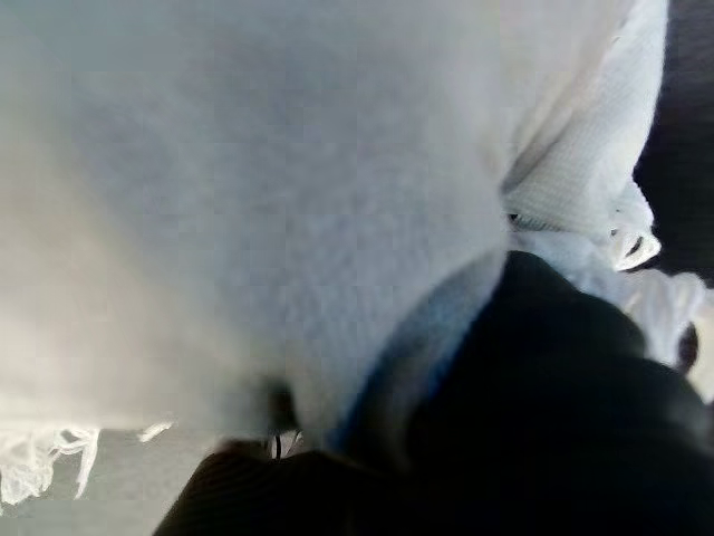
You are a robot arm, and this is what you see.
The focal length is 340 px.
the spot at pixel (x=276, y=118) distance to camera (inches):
2.0
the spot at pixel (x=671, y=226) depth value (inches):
20.2
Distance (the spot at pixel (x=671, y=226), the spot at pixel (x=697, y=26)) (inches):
10.8
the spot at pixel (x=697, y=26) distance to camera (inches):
18.2
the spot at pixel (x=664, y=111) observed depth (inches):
20.8
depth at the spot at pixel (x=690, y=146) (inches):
20.3
